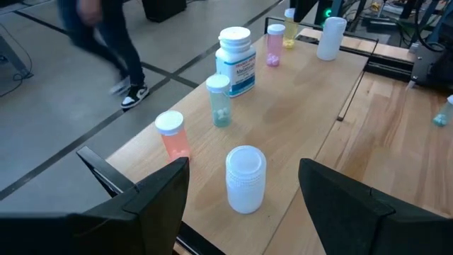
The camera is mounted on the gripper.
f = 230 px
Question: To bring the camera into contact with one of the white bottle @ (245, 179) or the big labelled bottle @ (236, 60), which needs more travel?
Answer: The big labelled bottle.

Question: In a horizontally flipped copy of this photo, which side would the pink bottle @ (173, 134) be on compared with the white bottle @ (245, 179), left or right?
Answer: Right.

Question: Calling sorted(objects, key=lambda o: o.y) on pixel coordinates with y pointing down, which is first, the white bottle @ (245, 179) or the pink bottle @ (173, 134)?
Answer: The pink bottle.

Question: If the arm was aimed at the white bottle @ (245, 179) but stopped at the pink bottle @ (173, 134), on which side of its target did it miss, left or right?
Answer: Left.

